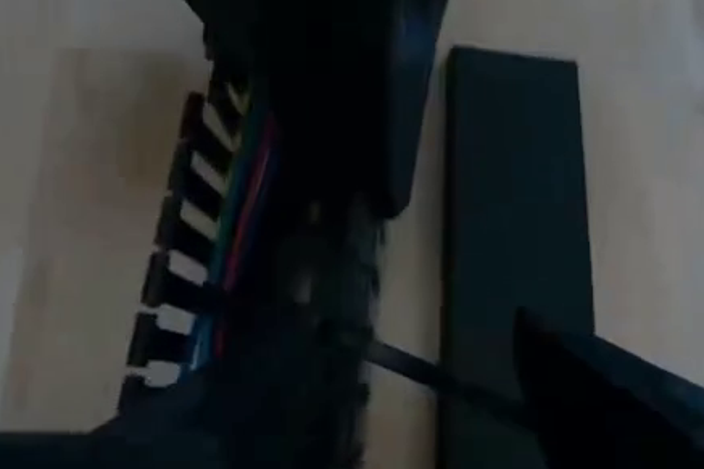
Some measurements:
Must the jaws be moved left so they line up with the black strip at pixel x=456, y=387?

No

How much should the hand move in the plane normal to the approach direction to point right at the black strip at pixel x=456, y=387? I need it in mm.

19 mm right / 47 mm down

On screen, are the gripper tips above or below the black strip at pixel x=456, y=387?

Above

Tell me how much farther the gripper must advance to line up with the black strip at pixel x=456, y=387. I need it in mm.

44 mm

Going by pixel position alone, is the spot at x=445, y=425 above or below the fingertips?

Below

